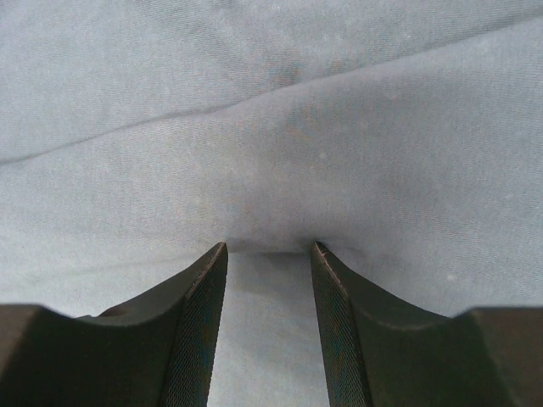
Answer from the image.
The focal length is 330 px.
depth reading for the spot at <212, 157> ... 159 mm.
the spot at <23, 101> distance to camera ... 188 mm.
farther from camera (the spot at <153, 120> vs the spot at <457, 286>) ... The spot at <153, 120>.
